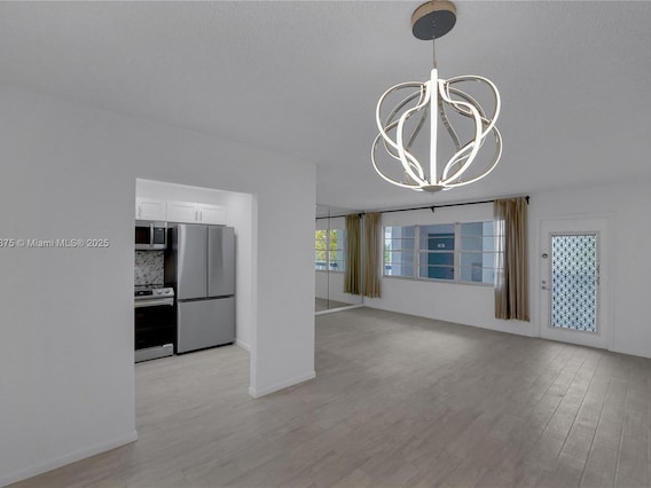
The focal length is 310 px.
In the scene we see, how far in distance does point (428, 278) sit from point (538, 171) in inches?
140

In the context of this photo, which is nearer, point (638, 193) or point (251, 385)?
point (251, 385)

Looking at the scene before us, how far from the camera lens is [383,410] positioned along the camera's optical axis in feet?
9.50

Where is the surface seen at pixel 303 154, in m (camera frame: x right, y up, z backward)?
(-0.24, 0.96, -3.33)

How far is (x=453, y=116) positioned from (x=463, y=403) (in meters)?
2.62

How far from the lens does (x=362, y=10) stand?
1.29m

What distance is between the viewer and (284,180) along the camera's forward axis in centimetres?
338

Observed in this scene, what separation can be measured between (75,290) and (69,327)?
0.25 meters

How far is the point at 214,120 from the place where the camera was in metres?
2.51

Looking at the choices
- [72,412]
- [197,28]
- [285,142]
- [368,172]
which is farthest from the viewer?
[368,172]

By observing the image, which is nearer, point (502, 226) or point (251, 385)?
point (251, 385)

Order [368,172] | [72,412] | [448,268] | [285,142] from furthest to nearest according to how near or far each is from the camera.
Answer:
[448,268], [368,172], [285,142], [72,412]

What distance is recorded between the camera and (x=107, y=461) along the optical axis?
2219 mm

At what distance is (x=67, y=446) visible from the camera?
219 centimetres

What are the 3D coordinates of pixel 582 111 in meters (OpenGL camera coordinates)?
(1.82, 0.94, -2.20)

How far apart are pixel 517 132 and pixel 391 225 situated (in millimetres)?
5131

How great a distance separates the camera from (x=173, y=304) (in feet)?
14.1

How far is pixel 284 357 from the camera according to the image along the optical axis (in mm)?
3359

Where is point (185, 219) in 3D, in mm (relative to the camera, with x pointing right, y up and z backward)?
(-2046, 361, -4606)

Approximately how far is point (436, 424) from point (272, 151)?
2.98 meters

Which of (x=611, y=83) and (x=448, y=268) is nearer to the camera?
(x=611, y=83)

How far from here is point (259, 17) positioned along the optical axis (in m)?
1.34

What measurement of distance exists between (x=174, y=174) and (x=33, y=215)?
0.95 meters
